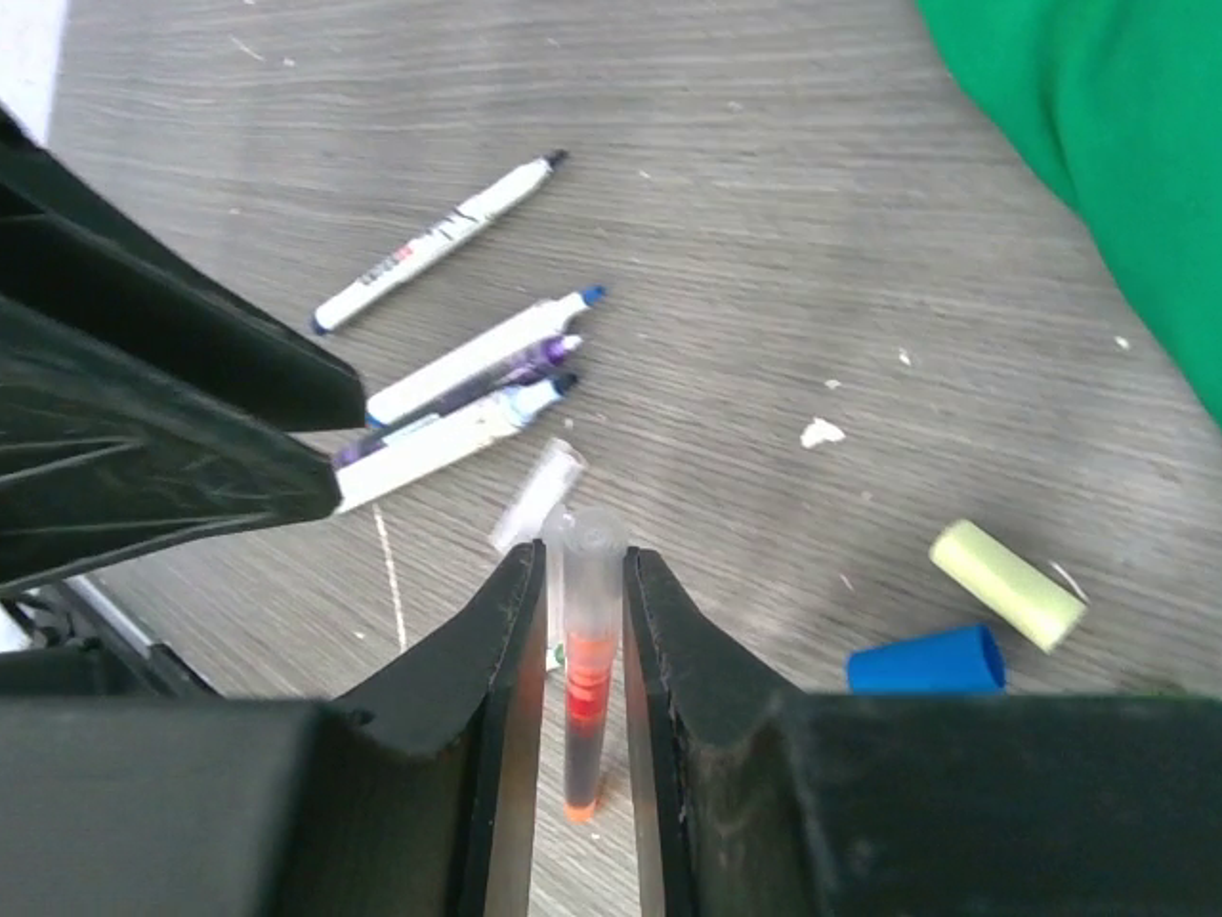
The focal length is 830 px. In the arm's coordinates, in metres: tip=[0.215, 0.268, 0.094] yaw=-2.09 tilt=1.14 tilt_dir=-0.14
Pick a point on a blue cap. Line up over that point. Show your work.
Blue cap: at (944, 663)
Spot straight below the gripper: (783, 569)
Gap right in the image ≈ 0.042 m
Gap up in the image ≈ -0.020 m
Image right, in the arm's axes = (cos(yaw), sin(yaw)) = (cos(-2.09), sin(-2.09)) = (-0.496, -0.868)
Image up, in the arm's axes = (-sin(yaw), cos(yaw)) = (0.868, -0.496)
Move = gap right * image right + gap up * image up = 0.042 * (-0.496, -0.868) + (-0.020) * (0.868, -0.496) = (-0.038, -0.027) m
Goal = tip + move = (0.215, 0.268) + (-0.038, -0.027) = (0.177, 0.241) m
Length of the move = sqrt((-0.038)^2 + (-0.027)^2) = 0.047 m
Lined up to begin with (within 0.02 m)? 0.047 >= 0.02, so no
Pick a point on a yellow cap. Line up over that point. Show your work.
Yellow cap: at (1033, 602)
Spot straight below the gripper: (783, 569)
Gap right in the image ≈ 0.060 m
Gap up in the image ≈ -0.007 m
Image right, in the arm's axes = (cos(yaw), sin(yaw)) = (cos(-2.09), sin(-2.09)) = (-0.496, -0.868)
Image up, in the arm's axes = (-sin(yaw), cos(yaw)) = (0.868, -0.496)
Move = gap right * image right + gap up * image up = 0.060 * (-0.496, -0.868) + (-0.007) * (0.868, -0.496) = (-0.036, -0.049) m
Goal = tip + move = (0.215, 0.268) + (-0.036, -0.049) = (0.179, 0.219) m
Length of the move = sqrt((-0.036)^2 + (-0.049)^2) = 0.061 m
Lined up to begin with (within 0.02 m)? 0.061 >= 0.02, so no
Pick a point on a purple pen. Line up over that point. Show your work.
Purple pen: at (527, 367)
Spot straight below the gripper: (783, 569)
Gap right in the image ≈ -0.080 m
Gap up in the image ≈ 0.064 m
Image right, in the arm's axes = (cos(yaw), sin(yaw)) = (cos(-2.09), sin(-2.09)) = (-0.496, -0.868)
Image up, in the arm's axes = (-sin(yaw), cos(yaw)) = (0.868, -0.496)
Move = gap right * image right + gap up * image up = -0.080 * (-0.496, -0.868) + 0.064 * (0.868, -0.496) = (0.095, 0.038) m
Goal = tip + move = (0.215, 0.268) + (0.095, 0.038) = (0.310, 0.306) m
Length of the move = sqrt(0.095^2 + 0.038^2) = 0.102 m
Lined up to begin with (within 0.02 m)? 0.102 >= 0.02, so no
